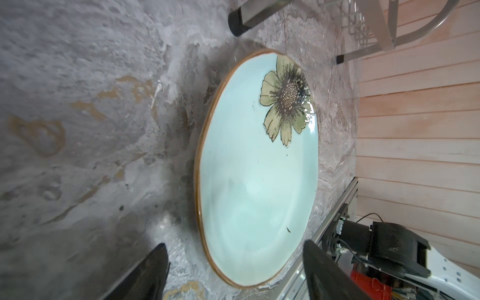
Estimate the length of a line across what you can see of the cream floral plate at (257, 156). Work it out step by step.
True size ~ 17.7 cm
Opposite edges: (255, 285), (256, 51)
Size in pixels = sqrt((256 - 255)**2 + (285 - 51)**2) = 234 px
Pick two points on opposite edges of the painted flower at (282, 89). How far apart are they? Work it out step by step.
True size ~ 7.5 cm
Opposite edges: (276, 59), (291, 132)
Size in pixels = sqrt((291 - 276)**2 + (132 - 59)**2) = 75 px
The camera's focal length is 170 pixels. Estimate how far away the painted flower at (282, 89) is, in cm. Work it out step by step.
Distance = focal length * true size / size in pixels = 170 * 7.5 / 75 = 17.0 cm
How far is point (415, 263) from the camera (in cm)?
30.0
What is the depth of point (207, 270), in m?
0.131
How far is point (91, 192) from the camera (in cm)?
7.8
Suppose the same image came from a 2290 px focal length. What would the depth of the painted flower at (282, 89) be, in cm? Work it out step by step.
Distance = focal length * true size / size in pixels = 2290 * 7.5 / 75 = 229.0 cm
